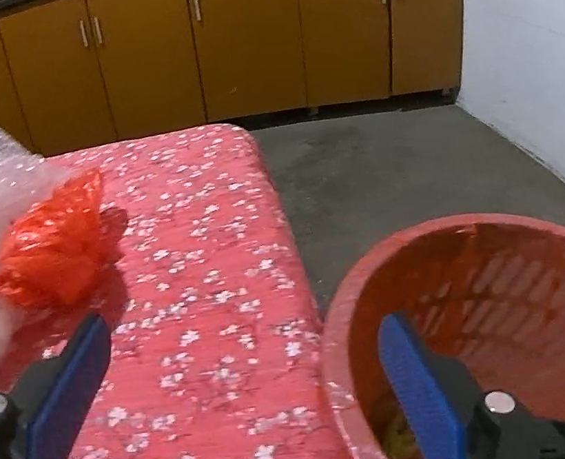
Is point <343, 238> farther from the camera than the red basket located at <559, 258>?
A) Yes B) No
A
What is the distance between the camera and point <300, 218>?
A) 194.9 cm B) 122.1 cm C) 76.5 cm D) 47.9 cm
B
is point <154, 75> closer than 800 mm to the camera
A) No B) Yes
A
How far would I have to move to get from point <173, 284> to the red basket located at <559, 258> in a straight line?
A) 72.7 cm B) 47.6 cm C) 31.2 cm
C
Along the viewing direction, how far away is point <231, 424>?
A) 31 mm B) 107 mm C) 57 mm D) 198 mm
D
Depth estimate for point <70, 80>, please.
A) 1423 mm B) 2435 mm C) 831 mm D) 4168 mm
A
